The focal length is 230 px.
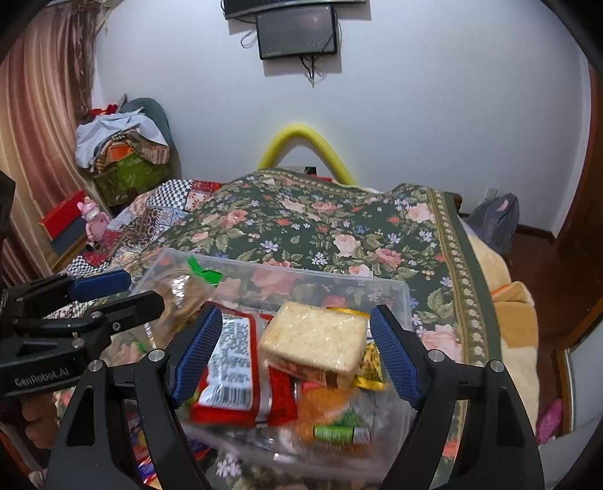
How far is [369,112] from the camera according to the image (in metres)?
1.024

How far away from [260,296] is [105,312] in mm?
163

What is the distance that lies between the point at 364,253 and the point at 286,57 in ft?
3.660

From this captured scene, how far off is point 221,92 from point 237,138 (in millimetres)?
317

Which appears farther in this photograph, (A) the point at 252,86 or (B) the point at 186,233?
(A) the point at 252,86

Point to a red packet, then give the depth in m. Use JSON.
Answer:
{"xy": [234, 362], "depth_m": 0.162}

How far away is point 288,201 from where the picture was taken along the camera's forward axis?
1.635 feet

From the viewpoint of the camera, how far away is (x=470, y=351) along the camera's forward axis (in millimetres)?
182

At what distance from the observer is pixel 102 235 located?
2.496 ft

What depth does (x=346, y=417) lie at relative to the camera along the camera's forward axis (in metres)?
0.125

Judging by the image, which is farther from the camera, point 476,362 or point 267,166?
point 267,166

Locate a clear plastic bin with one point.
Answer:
[396, 290]

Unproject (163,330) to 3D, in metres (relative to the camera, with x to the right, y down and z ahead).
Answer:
(-0.112, 0.069, 0.169)

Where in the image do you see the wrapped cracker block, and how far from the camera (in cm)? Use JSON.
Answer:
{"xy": [316, 335], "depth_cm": 16.5}

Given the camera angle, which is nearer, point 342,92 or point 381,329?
point 381,329

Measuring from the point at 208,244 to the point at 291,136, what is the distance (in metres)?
1.088

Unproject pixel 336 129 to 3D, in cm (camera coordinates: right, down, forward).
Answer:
(22.9, -65.7, 113.9)

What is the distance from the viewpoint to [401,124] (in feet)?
3.342

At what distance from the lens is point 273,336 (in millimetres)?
167

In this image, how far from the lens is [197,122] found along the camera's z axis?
1255 mm

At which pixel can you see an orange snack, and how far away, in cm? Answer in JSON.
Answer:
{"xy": [323, 406], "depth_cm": 13.9}
